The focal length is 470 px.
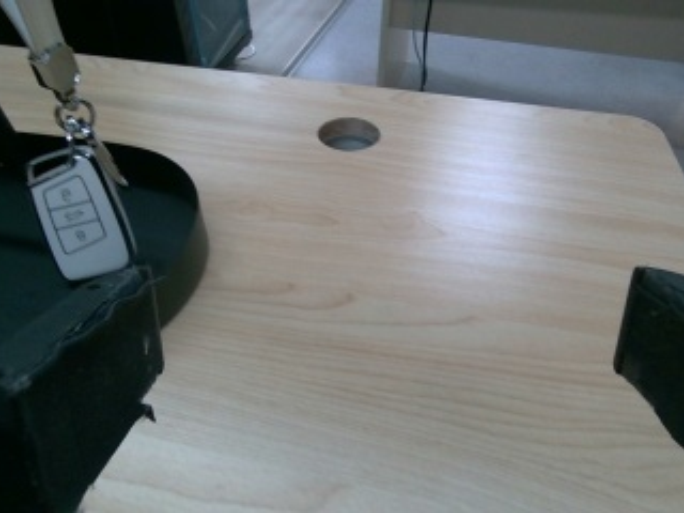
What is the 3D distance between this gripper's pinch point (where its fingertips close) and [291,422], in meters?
0.118

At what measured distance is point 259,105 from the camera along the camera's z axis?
15.79 inches

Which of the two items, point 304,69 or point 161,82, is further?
point 304,69

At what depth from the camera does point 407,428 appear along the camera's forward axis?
0.202m

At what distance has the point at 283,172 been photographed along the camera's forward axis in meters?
0.333

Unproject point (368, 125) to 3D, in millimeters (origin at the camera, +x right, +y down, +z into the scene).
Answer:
(22, -108, 381)

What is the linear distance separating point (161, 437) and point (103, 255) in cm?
10.2

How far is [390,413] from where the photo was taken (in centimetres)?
20.6

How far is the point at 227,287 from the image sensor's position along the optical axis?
257 millimetres

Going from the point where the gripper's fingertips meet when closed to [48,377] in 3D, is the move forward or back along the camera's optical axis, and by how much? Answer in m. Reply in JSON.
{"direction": "back", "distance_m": 0.054}

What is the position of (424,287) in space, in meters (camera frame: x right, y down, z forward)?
(0.046, 0.017, 0.258)

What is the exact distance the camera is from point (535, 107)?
1.316 ft

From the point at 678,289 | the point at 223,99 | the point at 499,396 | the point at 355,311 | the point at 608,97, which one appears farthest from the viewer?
the point at 608,97

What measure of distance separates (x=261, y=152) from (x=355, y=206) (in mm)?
93

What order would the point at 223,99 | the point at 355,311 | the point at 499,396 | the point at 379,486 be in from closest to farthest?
the point at 379,486 → the point at 499,396 → the point at 355,311 → the point at 223,99

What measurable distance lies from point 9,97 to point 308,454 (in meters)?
0.418

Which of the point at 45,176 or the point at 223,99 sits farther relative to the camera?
the point at 223,99

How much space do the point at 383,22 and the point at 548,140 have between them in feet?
4.045

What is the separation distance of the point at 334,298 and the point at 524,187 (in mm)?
165

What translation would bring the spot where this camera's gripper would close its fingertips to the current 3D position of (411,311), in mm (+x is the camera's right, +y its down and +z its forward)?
(26, 23, 135)

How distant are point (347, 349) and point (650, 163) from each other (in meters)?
0.282

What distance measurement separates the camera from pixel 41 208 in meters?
0.229

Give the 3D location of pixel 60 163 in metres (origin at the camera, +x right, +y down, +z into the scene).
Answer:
(-0.148, -0.049, 0.246)

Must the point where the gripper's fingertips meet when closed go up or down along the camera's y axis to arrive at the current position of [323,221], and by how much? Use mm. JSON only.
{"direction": "up", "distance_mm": 29}

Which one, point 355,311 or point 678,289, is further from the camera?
point 355,311

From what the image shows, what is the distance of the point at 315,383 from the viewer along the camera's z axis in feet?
0.711

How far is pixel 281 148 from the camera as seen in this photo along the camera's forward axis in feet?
1.165
